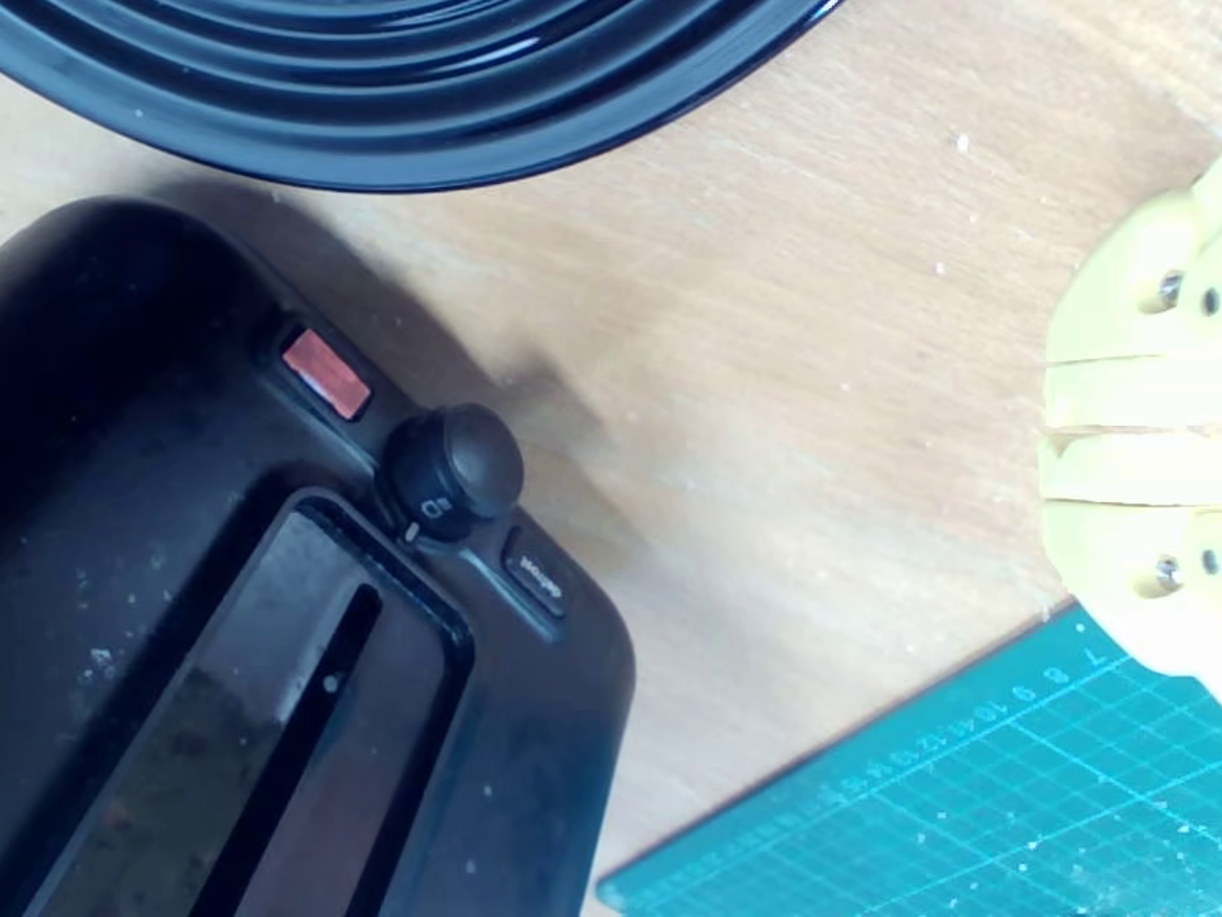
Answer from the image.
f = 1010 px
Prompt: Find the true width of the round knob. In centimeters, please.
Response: about 3.9 centimetres

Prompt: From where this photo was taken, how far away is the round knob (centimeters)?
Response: about 28.0 centimetres

